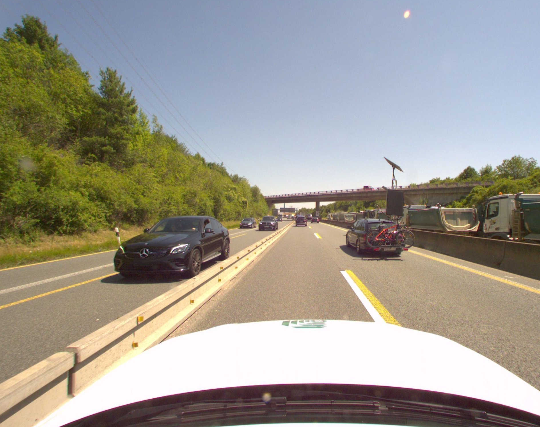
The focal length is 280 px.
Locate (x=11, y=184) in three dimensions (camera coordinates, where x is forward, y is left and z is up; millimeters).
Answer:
(13220, 10898, 1215)

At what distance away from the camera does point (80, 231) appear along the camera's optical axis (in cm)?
1696

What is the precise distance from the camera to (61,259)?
11157 millimetres

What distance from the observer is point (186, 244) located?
784cm

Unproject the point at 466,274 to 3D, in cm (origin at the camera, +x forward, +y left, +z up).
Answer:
(663, -509, -156)

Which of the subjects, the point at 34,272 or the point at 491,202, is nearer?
the point at 34,272

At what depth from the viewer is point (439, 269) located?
7.28m

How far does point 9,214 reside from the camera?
41.9 ft

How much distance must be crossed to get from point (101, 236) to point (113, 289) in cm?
1120

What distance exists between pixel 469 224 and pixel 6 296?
2159cm

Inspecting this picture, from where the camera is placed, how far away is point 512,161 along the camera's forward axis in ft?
201

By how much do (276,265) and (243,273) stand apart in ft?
4.53

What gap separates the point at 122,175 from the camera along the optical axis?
25460mm

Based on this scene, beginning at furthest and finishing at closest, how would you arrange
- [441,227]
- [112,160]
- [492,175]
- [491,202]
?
[492,175], [112,160], [441,227], [491,202]

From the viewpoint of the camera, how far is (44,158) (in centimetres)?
1491

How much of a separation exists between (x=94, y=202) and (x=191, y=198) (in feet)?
47.5

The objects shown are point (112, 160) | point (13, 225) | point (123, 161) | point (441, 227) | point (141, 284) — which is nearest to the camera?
point (141, 284)

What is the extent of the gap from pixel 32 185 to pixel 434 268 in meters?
16.6

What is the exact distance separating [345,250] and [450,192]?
196 feet

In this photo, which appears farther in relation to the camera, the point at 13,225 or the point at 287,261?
the point at 13,225

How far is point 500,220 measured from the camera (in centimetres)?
1186

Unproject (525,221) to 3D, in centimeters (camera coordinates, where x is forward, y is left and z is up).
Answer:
(1047, -1074, -34)

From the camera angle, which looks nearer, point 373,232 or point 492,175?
point 373,232
